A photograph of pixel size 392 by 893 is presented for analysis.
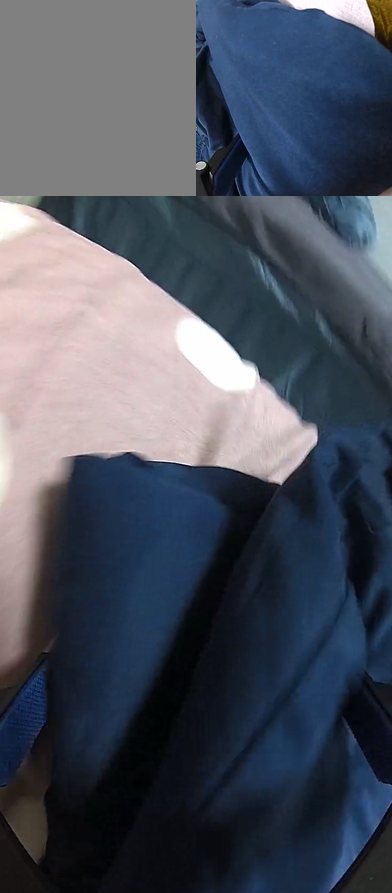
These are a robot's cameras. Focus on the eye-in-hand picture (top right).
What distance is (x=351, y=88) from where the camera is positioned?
0.244ft

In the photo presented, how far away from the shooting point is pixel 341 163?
2.87 inches

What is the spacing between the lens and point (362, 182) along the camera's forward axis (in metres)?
0.072

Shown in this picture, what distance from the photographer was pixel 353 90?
0.243 ft

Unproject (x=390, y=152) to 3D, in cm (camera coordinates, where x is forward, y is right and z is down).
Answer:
(6.4, 4.4, 2.6)

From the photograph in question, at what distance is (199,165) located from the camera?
0.258 ft

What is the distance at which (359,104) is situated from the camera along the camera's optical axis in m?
0.072

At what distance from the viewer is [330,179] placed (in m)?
0.076

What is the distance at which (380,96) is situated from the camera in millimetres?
67

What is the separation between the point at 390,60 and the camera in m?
0.068
